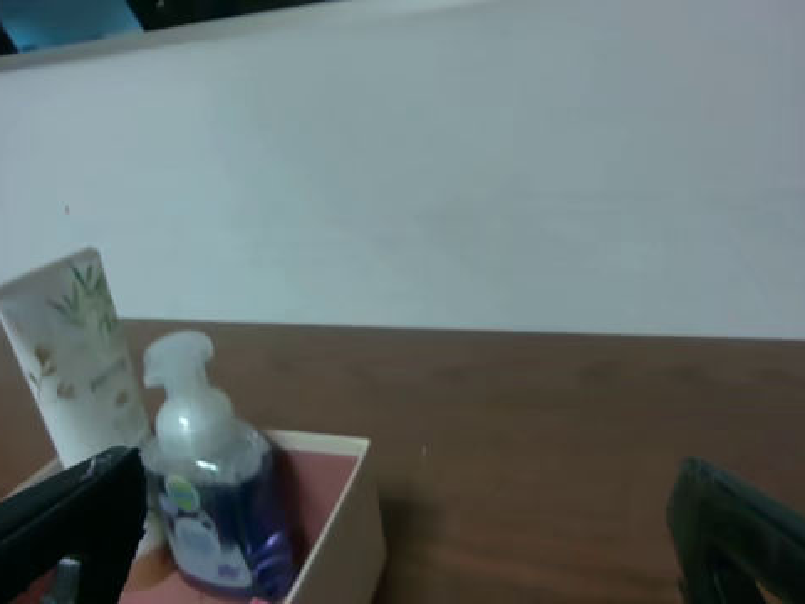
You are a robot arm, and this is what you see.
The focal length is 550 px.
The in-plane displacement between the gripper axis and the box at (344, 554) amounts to 3.0 centimetres left and 16.3 centimetres down.
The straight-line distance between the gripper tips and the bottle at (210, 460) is 21.7 centimetres.
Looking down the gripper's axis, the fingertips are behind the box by 12.7 centimetres.
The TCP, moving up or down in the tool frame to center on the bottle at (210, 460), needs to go 12.2 centimetres down.
